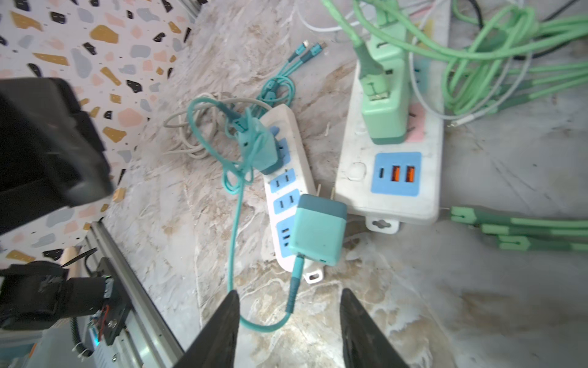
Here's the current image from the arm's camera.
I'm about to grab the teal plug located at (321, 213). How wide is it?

3.9 cm

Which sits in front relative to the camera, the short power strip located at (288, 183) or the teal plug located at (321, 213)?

the teal plug

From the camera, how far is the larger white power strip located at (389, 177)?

16.4 cm

